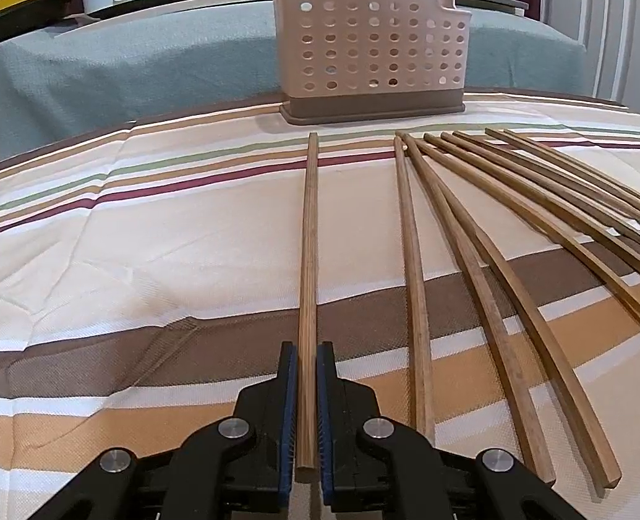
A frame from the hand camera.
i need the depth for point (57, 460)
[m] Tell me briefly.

From where the picture was taken, point (57, 460) is about 0.095 metres away.

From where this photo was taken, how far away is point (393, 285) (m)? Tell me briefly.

The z-distance from the camera to point (393, 285) is 0.161 metres.

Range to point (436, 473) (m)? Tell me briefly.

Point (436, 473) appears at a camera distance of 0.061 metres.

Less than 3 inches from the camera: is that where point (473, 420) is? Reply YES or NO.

NO

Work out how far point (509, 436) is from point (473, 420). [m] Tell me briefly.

From point (509, 436) to point (473, 420) it is 0.014 metres.

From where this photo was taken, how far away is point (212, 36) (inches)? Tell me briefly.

Point (212, 36) lies at roughly 17.3 inches from the camera.

